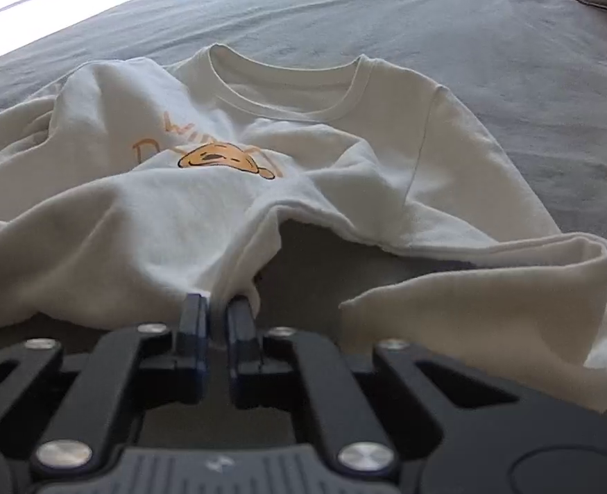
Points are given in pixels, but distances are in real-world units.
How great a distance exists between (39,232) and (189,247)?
59 mm

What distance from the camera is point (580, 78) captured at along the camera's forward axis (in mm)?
458

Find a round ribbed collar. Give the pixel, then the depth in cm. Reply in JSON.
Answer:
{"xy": [291, 96], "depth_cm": 38.2}

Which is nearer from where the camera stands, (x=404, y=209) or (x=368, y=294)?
(x=368, y=294)

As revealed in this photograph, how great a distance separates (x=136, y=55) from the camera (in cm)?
53.1

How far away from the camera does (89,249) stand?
17.4cm

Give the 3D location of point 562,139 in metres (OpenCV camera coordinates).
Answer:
(0.212, -0.078, 0.373)

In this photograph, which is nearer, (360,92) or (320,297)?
(320,297)

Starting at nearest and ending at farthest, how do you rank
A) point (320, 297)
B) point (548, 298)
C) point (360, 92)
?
point (548, 298), point (320, 297), point (360, 92)

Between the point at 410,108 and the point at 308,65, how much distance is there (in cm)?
19.1

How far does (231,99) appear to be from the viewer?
36.7 centimetres

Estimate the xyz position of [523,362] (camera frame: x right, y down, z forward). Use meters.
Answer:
(0.081, 0.043, 0.173)

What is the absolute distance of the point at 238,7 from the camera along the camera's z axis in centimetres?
64.7

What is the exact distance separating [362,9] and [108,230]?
0.569 meters

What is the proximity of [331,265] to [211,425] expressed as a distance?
3.64 inches

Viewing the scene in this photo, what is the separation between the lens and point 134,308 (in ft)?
0.551

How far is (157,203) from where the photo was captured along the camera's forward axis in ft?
0.603

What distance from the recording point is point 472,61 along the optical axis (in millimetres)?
489
